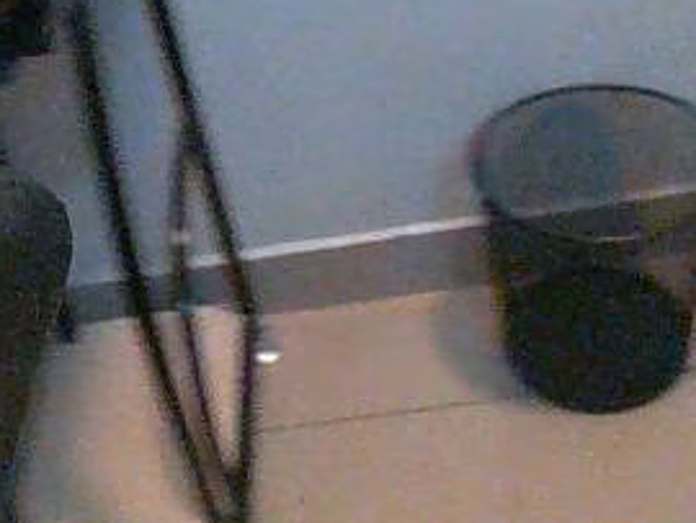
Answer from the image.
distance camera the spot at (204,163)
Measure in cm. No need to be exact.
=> 108
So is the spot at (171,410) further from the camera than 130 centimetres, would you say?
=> no
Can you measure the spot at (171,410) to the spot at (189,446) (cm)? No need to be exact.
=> 4
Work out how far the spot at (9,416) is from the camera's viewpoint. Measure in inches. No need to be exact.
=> 4
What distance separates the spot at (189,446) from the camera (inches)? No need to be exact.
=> 34
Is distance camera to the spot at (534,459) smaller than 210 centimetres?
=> yes
